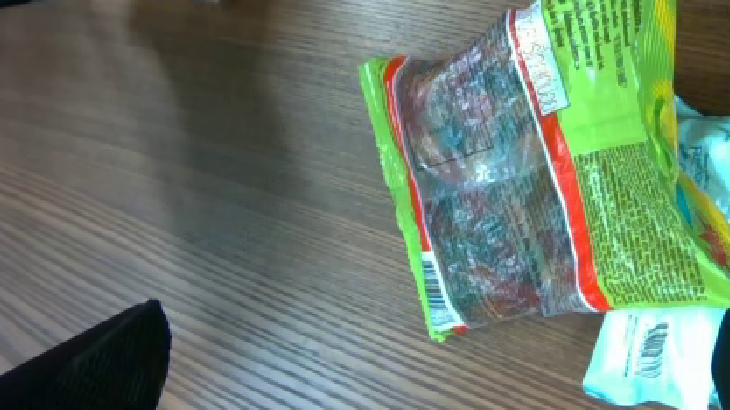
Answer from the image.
Distance from the end of the fingers to the green packet located at (557, 221), please.
A) 0.059 meters B) 0.201 meters C) 0.089 meters D) 0.134 meters
D)
